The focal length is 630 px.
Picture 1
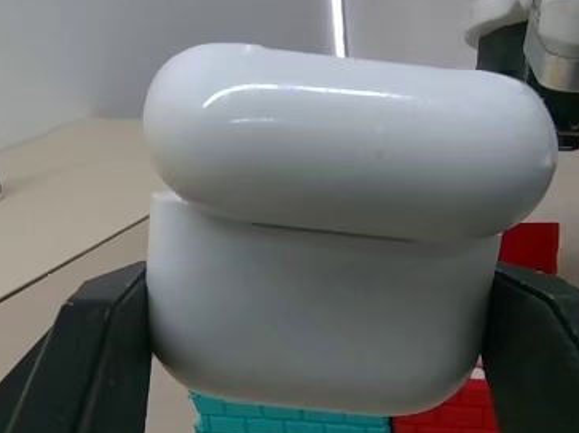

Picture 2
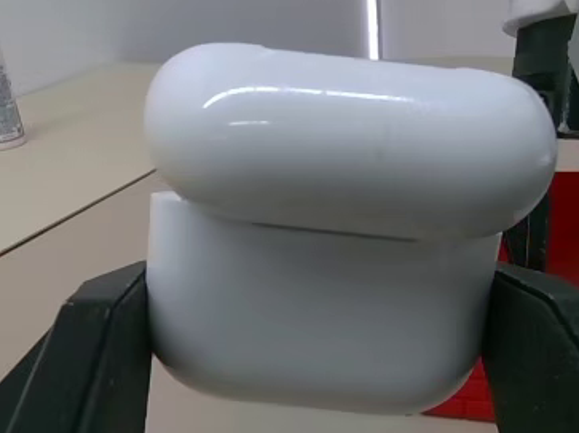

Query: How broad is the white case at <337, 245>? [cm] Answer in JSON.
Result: {"estimate_cm": 4.8}
